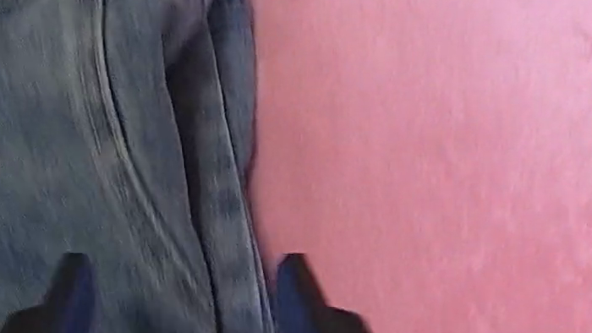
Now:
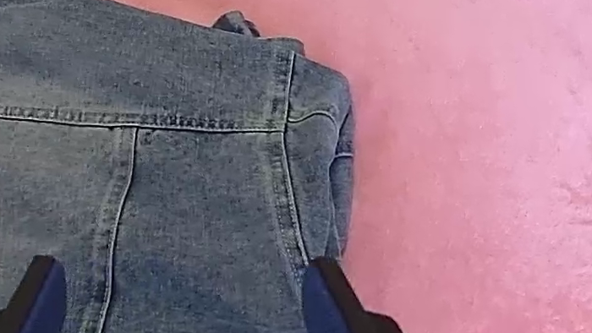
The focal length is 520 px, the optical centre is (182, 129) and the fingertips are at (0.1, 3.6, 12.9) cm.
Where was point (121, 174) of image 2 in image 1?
out of view
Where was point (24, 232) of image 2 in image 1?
out of view
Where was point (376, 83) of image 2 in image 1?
out of view
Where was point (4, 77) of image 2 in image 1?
out of view
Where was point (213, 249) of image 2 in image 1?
[24, 184]
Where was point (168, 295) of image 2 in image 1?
out of view
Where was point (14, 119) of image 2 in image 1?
out of view
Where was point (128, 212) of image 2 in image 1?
out of view
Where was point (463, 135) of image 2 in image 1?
out of view
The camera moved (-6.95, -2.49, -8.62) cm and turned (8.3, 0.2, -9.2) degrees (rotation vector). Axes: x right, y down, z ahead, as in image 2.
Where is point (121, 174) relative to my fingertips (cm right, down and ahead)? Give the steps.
Match in image 1: out of view, so can't triangulate
Estimated depth ≈ 29.0 cm
Right of the camera = (x - centre x) × depth / focal length = (121 - 182) × 29.0 / 520 = -3.4 cm
Down from the camera = (y - centre y) × depth / focal length = (174 - 129) × 29.0 / 520 = 2.5 cm
Offset = (right, down, depth) - fingertips = (-3.4, 2.5, 29.0) - (0.1, 3.6, 12.9) = (-3.5, -1.1, 16.1) cm
Between the fingers? no
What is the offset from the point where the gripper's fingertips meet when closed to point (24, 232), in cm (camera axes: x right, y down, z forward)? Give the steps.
Match in image 1: out of view, so can't triangulate
Estimated depth ≈ 27.3 cm
Right of the camera ≈ -8.7 cm
Down from the camera ≈ 5.7 cm
Offset = (right, down, depth) - fingertips = (-8.7, 5.7, 27.3) - (0.1, 3.6, 12.9) = (-8.8, 2.1, 14.4) cm
Between the fingers? no
